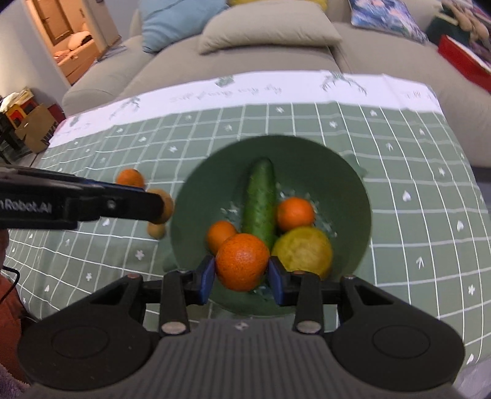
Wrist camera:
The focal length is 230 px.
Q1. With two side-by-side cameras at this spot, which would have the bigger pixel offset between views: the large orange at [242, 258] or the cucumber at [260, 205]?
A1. the large orange

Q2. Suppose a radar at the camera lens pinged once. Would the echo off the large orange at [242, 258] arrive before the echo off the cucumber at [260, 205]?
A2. yes

